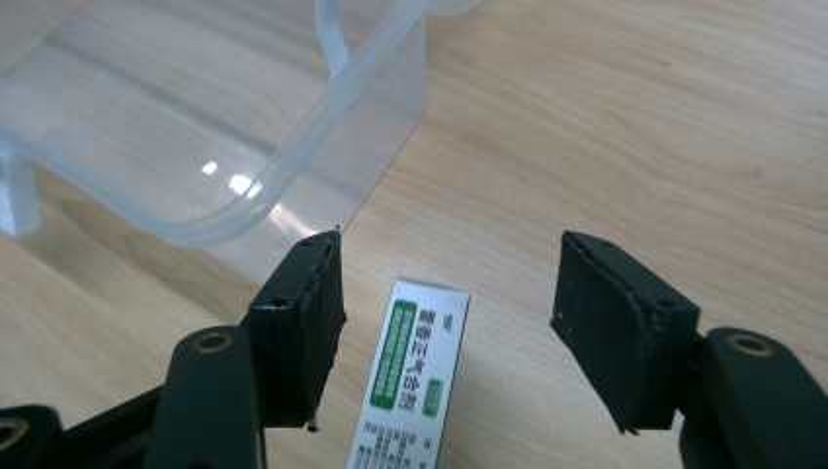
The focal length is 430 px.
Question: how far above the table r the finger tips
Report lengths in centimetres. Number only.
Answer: 13.1

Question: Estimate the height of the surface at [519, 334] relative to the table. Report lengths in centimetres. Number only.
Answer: 0.0

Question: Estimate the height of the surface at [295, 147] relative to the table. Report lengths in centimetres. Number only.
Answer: 10.2

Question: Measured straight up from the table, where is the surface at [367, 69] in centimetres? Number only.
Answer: 9.8

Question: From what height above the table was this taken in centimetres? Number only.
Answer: 23.9

